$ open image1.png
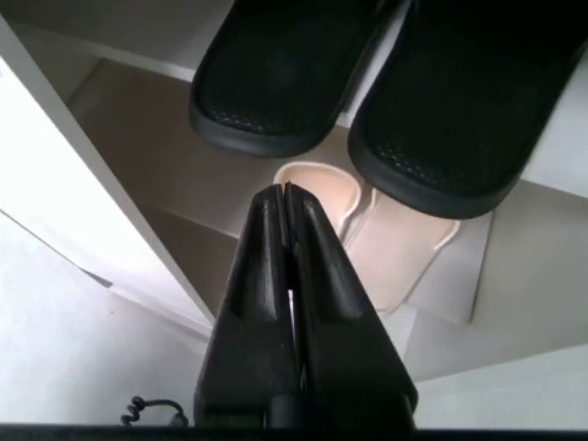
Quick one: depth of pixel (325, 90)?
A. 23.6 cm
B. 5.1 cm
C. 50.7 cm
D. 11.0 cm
A. 23.6 cm

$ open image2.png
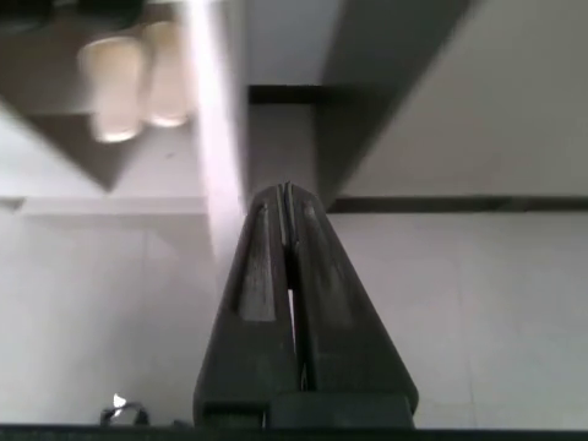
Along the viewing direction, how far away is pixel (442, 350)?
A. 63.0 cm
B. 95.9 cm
B. 95.9 cm

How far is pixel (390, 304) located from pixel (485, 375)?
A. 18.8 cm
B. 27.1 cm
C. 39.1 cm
B. 27.1 cm

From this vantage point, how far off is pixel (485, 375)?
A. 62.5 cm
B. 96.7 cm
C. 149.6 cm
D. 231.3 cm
B. 96.7 cm

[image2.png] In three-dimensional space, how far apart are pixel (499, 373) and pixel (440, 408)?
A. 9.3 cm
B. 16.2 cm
B. 16.2 cm

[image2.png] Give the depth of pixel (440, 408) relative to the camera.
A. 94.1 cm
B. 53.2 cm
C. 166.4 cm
A. 94.1 cm

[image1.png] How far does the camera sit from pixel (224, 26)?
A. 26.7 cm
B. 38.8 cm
A. 26.7 cm

